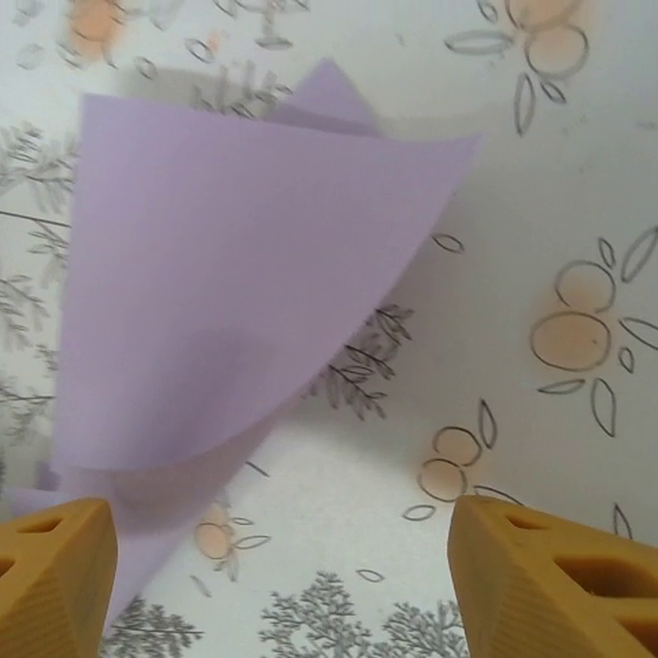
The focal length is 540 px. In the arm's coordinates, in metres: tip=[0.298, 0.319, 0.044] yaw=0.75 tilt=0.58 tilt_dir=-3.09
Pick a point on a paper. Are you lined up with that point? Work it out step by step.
Paper: pixel (237, 246)
Spot straight below the gripper: (342, 469)
Offset right in the image ≈ -0.020 m
Offset up in the image ≈ 0.049 m
Image right, in the arm's axes = (cos(yaw), sin(yaw)) = (cos(0.75), sin(0.75)) = (0.732, 0.682)
Image up, in the arm's axes = (-sin(yaw), cos(yaw)) = (-0.682, 0.732)
Move = offset right × image right + offset up × image up = -0.020 × (0.732, 0.682) + 0.049 × (-0.682, 0.732) = (-0.048, 0.022) m
New position = tip + move = (0.298, 0.319) + (-0.048, 0.022) = (0.250, 0.341) m
Distance to move = √((-0.048)² + 0.022²) = 0.053 m
Lined up (within 0.02 m)? 0.053 ≥ 0.02, so no
